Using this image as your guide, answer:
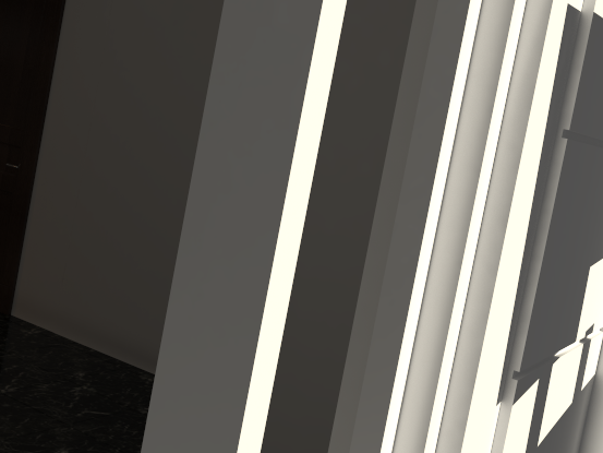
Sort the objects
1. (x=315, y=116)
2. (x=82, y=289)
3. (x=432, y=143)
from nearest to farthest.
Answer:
(x=315, y=116) → (x=432, y=143) → (x=82, y=289)

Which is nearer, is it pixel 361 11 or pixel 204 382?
pixel 204 382

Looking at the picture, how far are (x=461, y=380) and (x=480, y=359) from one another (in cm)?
6

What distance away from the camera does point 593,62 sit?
2.17 metres

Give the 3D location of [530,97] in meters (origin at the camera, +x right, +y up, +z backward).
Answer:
(0.45, 0.25, -1.91)

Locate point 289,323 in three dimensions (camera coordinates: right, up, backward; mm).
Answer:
(-49, -376, -3801)

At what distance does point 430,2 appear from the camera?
2001mm

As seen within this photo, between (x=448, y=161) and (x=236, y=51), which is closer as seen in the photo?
(x=236, y=51)

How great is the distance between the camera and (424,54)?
201 cm

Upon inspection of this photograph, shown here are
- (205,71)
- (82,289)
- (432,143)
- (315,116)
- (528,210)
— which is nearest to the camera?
(315,116)

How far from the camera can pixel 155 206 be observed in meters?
5.44

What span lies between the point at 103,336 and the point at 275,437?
210 cm

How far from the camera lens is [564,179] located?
216cm

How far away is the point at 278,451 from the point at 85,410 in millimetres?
1250

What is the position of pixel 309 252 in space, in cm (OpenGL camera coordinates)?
(3, -10, -375)

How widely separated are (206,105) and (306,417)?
103 inches

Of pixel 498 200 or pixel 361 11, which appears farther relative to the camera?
pixel 361 11

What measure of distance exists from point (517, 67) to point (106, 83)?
13.3ft

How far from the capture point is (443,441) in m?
2.01

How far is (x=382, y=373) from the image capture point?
193 cm

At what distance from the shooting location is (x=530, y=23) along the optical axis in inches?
75.1

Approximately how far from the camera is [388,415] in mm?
1929

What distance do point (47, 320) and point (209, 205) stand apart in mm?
4823
